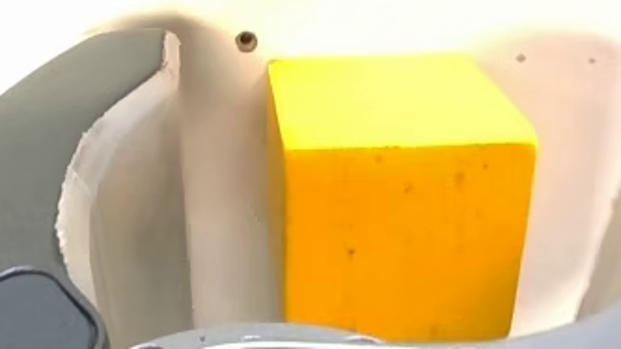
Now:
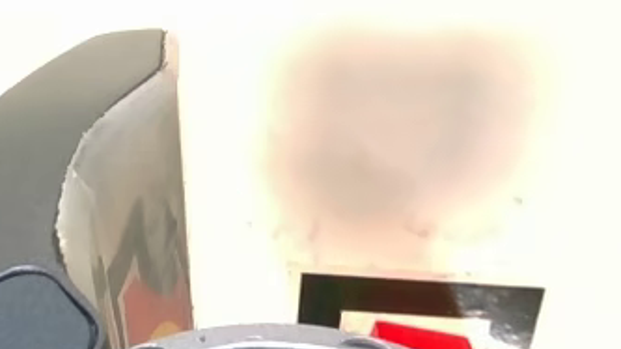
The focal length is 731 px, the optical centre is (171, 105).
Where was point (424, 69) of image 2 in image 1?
out of view
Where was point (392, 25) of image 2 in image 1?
out of view
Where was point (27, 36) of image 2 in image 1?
out of view
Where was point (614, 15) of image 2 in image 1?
out of view
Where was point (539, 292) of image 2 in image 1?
out of view
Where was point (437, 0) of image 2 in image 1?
out of view
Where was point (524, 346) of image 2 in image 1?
out of view
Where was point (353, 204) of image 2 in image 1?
out of view
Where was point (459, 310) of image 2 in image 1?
out of view
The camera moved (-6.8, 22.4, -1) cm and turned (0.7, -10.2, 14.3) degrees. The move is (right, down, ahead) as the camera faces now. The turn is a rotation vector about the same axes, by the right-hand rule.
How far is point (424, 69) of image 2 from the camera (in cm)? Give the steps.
Same point in image 1: out of view, so can't triangulate
Depth ~ 26.2 cm
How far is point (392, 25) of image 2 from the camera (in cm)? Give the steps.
Same point in image 1: out of view, so can't triangulate
Depth ~ 25.7 cm
